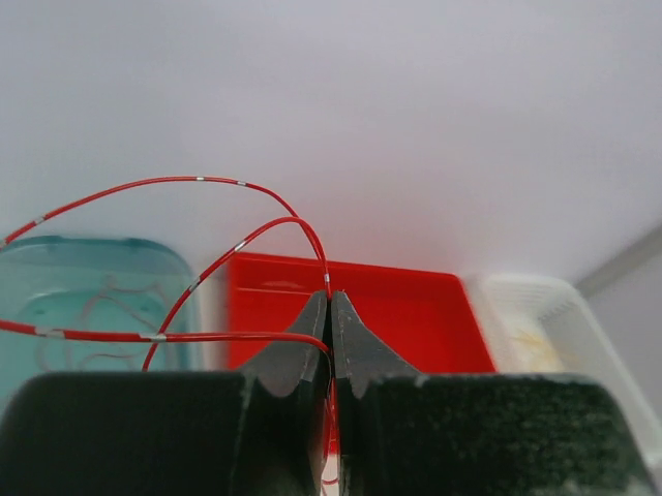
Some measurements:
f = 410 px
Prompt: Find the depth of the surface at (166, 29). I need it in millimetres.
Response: 361

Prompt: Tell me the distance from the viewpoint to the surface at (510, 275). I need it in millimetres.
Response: 793

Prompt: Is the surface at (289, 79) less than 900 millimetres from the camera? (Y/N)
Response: Y.

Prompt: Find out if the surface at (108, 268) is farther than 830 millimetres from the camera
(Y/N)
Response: N.

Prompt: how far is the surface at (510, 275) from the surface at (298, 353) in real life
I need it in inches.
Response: 31.7

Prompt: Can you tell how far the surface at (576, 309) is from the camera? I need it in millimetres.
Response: 811

